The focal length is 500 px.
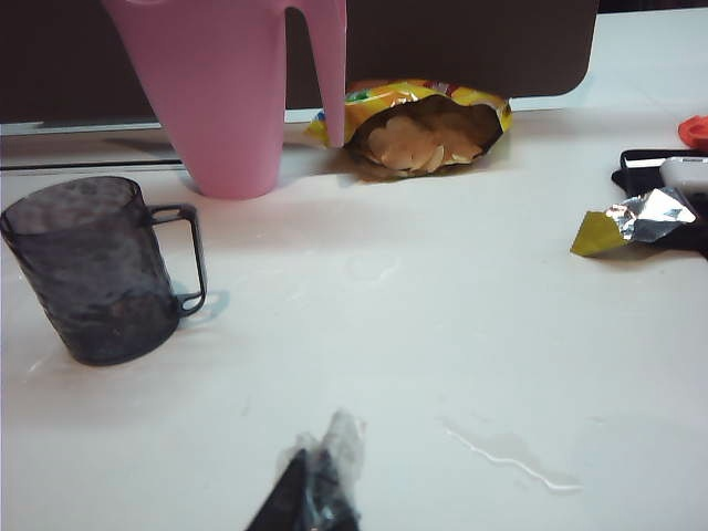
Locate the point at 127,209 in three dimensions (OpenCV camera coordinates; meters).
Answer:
(-0.131, -0.031, 0.284)

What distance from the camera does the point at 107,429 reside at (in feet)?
0.912

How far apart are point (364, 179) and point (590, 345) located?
29.8 centimetres

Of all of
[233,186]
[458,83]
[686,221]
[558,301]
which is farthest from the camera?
[458,83]

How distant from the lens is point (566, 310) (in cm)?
33.2

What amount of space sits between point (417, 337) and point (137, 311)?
0.172 metres

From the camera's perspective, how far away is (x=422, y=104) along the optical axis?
1.795 ft

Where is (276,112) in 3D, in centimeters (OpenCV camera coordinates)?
(-8.0, -14.4, 47.8)

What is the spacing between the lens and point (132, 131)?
2.411 feet

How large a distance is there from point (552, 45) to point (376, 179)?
283mm

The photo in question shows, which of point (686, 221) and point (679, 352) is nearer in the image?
point (679, 352)

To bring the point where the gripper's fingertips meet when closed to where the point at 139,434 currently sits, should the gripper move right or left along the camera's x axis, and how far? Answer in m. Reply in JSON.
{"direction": "left", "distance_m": 0.110}

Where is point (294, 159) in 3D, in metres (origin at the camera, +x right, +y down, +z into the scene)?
(-0.078, -0.123, 0.596)

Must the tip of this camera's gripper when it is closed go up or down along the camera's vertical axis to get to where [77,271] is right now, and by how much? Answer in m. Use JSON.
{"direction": "up", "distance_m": 0.033}

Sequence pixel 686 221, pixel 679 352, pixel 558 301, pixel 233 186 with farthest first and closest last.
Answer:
pixel 233 186 → pixel 686 221 → pixel 558 301 → pixel 679 352

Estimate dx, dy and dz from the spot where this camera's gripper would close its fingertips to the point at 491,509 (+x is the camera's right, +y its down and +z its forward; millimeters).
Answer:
(67, 71, 128)

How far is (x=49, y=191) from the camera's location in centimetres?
31.1

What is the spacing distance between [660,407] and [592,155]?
351 mm

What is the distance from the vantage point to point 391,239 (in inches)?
16.79

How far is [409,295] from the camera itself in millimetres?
357

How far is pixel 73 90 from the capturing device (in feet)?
2.296

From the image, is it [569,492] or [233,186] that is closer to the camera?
[569,492]

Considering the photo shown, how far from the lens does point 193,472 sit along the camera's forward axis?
251 mm

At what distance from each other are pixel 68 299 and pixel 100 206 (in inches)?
2.44

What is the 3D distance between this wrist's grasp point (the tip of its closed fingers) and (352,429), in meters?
0.176

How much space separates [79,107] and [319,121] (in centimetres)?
40.8

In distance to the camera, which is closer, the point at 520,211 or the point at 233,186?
the point at 520,211
